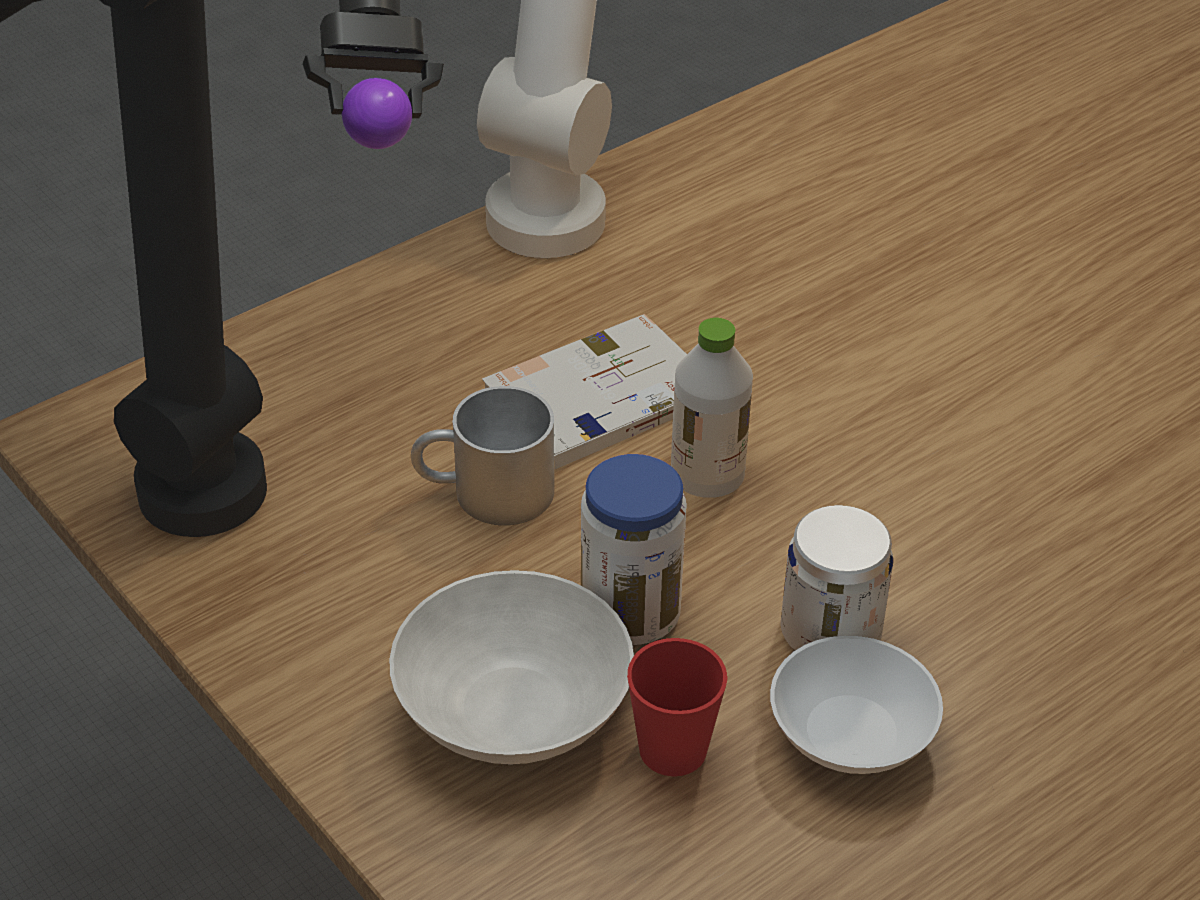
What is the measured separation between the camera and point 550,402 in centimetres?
178.2

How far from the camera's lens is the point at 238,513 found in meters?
1.67

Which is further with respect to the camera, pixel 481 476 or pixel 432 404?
pixel 432 404

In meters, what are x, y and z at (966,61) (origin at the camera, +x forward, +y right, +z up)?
(2.244, 0.410, 0.435)

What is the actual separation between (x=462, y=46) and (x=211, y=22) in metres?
0.45

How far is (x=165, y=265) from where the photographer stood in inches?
58.99

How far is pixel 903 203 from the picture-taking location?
6.698 feet

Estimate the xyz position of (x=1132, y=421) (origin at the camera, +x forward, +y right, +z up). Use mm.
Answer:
(1798, 478, 26)

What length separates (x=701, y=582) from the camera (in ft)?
5.40

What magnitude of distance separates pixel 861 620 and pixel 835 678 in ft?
0.17

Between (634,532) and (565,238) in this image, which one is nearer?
(634,532)

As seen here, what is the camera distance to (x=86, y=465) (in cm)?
174.0

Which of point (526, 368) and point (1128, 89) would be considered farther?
point (1128, 89)

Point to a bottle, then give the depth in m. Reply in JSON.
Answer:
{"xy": [711, 413], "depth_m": 1.654}

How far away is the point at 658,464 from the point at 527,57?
20.08 inches

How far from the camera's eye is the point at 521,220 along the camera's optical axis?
6.408ft

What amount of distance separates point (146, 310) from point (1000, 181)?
0.94m

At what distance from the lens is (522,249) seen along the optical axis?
195.9cm
